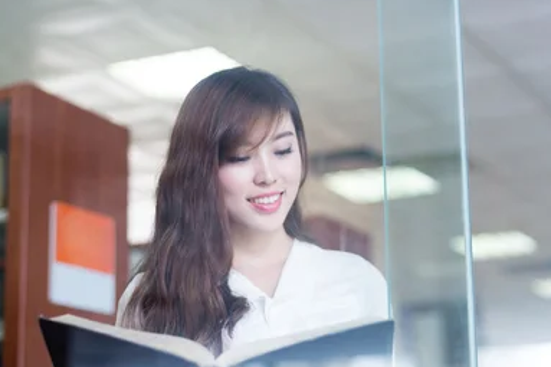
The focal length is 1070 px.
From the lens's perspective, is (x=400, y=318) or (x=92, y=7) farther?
(x=92, y=7)

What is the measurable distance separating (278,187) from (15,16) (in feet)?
3.77

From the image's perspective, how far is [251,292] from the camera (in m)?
1.88

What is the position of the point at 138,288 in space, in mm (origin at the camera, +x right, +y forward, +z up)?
(-252, 1987, -194)

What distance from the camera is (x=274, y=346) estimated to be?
164cm

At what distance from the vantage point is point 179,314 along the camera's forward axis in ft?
6.15

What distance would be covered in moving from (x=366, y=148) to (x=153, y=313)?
1.63 feet

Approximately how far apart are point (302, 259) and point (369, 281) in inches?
4.9

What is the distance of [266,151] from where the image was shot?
1.92 meters

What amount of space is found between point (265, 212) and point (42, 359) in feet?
2.51

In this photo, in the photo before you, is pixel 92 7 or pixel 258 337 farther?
pixel 92 7

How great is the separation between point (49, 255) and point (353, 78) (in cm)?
87

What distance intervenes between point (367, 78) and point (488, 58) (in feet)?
0.76

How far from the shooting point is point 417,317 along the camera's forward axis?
1.88m

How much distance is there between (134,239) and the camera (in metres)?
2.11

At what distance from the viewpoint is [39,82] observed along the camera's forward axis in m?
2.58

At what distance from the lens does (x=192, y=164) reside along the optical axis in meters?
1.96

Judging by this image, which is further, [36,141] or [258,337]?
[36,141]

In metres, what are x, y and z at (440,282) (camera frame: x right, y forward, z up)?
(0.30, 1.91, -0.18)

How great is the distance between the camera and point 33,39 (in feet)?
8.69

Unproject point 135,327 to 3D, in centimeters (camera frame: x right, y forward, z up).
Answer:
(-25, 191, -26)
